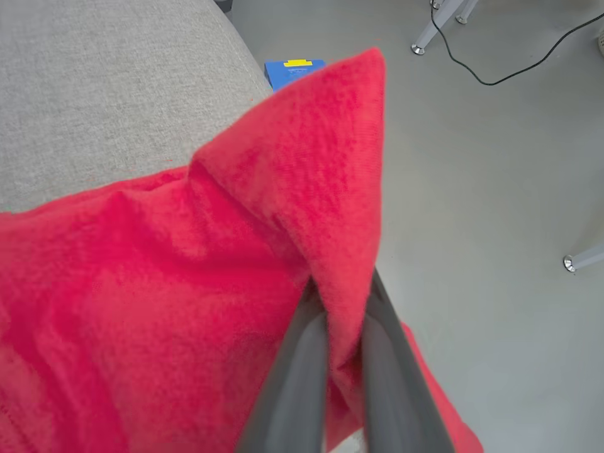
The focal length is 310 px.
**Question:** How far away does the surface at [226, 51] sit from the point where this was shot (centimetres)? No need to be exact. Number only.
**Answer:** 26

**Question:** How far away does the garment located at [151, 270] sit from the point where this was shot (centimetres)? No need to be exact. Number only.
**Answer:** 15

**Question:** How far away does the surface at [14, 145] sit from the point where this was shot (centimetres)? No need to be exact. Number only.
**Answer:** 18

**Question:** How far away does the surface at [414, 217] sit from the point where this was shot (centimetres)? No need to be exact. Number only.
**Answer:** 67

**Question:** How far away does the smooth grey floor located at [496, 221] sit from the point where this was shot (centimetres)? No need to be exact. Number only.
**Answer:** 71

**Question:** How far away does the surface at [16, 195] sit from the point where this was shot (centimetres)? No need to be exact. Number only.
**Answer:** 17

